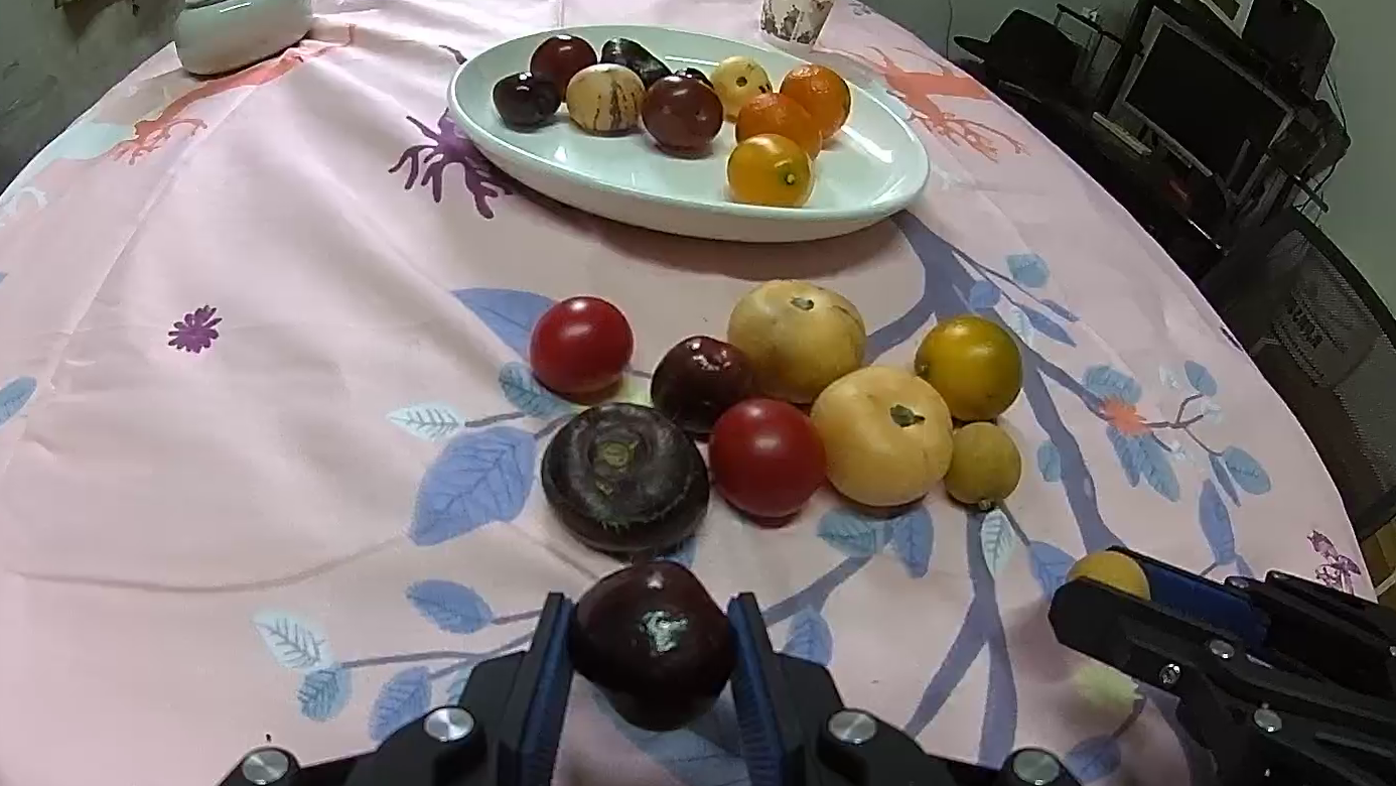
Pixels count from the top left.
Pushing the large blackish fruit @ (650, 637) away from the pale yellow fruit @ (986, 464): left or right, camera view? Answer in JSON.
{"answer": "left"}
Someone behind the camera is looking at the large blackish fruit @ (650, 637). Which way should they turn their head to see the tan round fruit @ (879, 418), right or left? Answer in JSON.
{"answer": "right"}
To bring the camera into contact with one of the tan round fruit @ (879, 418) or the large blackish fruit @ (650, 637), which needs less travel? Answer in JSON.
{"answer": "the large blackish fruit"}
